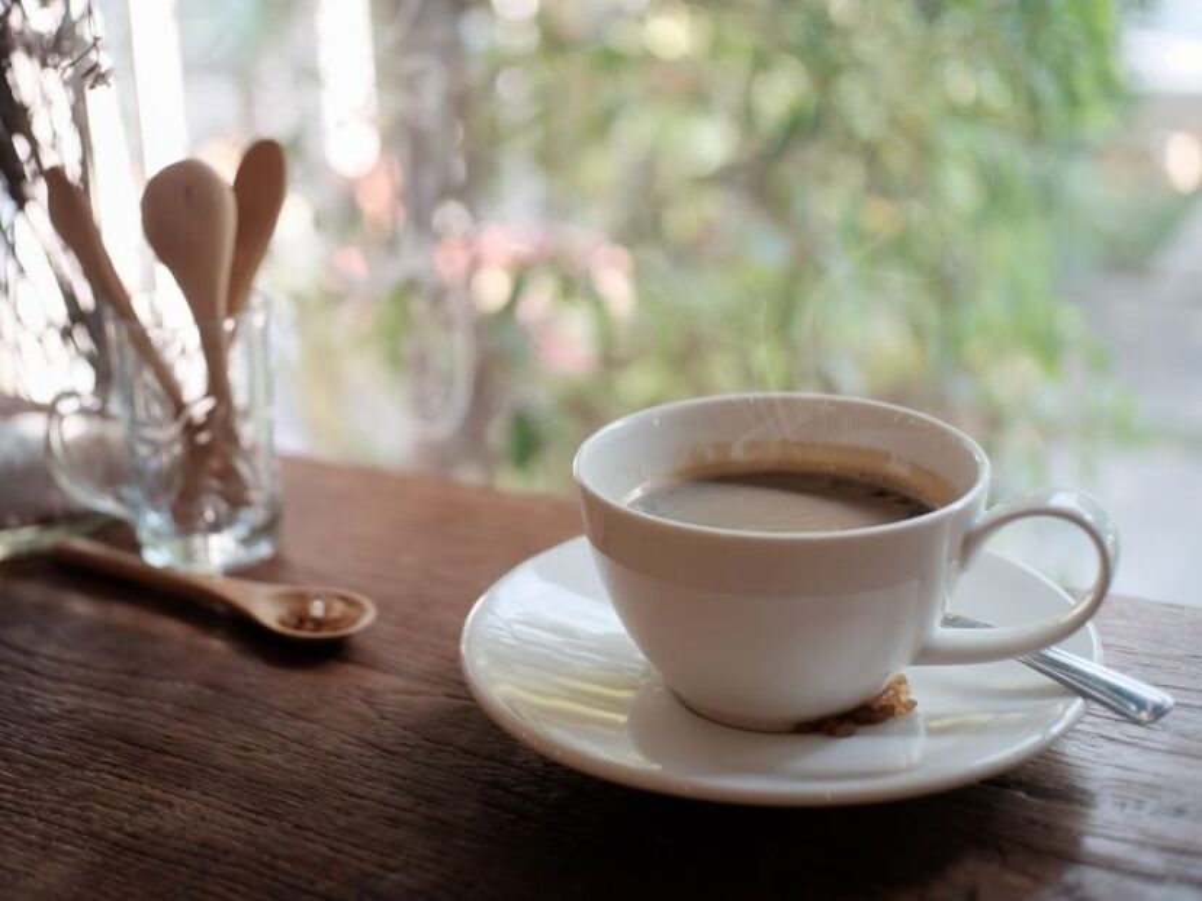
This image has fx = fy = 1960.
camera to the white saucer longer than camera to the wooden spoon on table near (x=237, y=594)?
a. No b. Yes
a

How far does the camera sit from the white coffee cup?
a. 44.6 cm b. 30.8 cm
a

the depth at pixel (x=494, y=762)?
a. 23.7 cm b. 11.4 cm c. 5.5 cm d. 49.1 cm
d

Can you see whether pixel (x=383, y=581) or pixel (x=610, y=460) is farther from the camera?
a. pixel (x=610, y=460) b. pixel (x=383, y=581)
b

